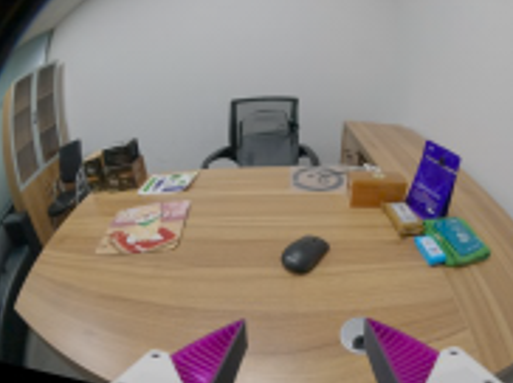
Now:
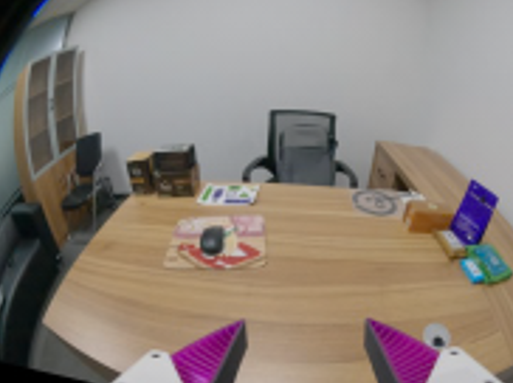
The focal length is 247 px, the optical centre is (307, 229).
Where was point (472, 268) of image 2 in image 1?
[429, 247]
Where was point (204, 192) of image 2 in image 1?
[147, 184]
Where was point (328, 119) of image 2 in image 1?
[289, 103]
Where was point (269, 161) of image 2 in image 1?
[231, 151]
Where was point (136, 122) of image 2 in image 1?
[112, 126]
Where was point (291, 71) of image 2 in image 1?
[255, 61]
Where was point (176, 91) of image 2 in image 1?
[146, 92]
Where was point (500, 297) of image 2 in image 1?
[471, 282]
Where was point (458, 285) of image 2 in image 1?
[408, 268]
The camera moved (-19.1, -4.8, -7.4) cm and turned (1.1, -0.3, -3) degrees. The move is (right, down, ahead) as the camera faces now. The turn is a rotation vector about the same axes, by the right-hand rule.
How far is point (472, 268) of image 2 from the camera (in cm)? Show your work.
In image 1: (429, 247)
Lens distortion: too large to triangulate
Depth by eye ≈ 56.9 cm
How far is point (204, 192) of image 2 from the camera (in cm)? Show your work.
In image 1: (147, 184)
Lens distortion: too large to triangulate
Depth by eye ≈ 80.7 cm
